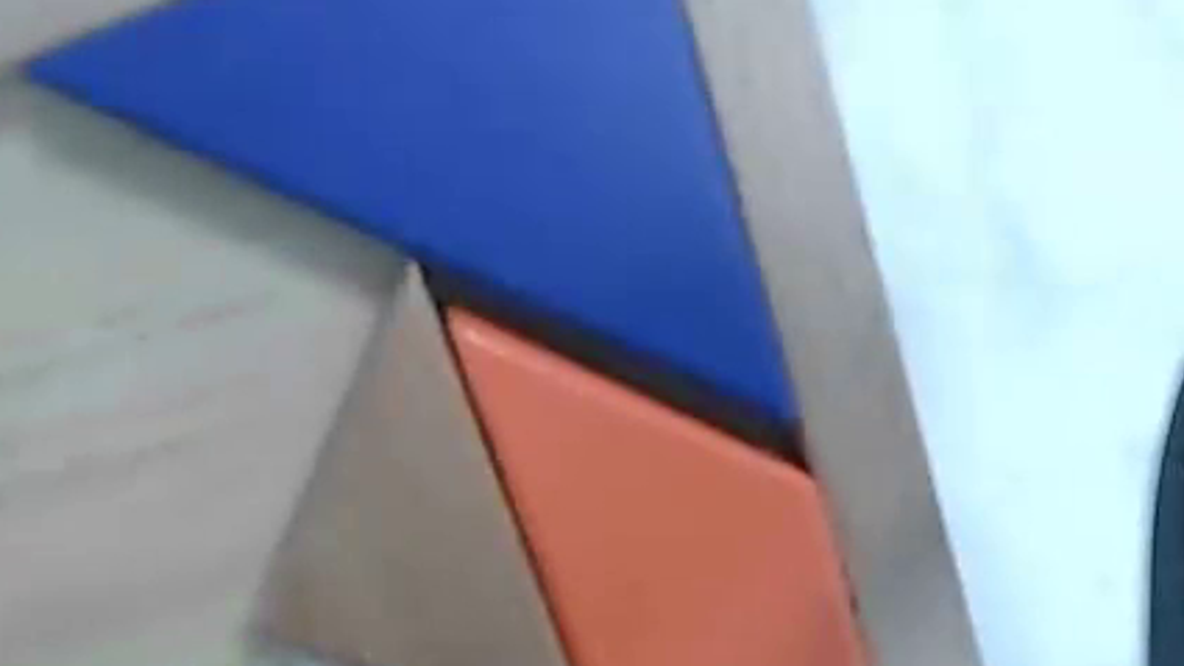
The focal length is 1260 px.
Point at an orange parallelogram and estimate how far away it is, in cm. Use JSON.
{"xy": [703, 620], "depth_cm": 10.9}
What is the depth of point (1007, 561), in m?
0.119
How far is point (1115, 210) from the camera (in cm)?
11.0
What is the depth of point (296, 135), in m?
0.097
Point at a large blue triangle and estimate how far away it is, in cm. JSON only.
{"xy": [494, 90], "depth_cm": 9.6}
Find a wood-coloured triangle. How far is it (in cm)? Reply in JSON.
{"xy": [410, 561], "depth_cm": 10.6}
